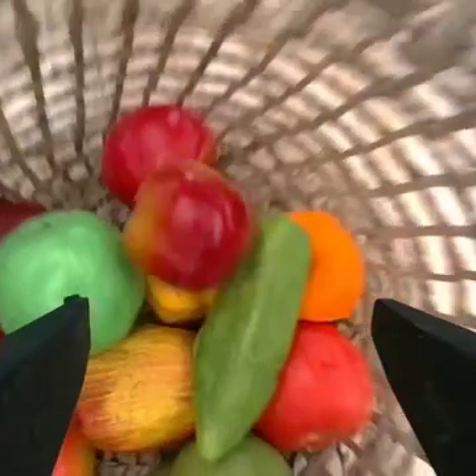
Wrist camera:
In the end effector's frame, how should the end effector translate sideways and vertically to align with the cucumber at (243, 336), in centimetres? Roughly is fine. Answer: right 1, down 6
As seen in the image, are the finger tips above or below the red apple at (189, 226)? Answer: below
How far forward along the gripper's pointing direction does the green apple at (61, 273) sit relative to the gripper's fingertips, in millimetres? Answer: 95
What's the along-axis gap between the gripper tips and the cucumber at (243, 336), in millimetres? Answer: 80
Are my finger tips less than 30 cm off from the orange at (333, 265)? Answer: yes
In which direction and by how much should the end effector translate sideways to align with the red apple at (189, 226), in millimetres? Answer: left 14
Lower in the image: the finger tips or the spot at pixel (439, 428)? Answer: the spot at pixel (439, 428)
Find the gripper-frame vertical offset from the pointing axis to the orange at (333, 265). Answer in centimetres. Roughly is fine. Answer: down 5
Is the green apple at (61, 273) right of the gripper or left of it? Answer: left
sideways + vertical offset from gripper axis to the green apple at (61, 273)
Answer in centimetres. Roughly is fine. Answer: left 8, down 3
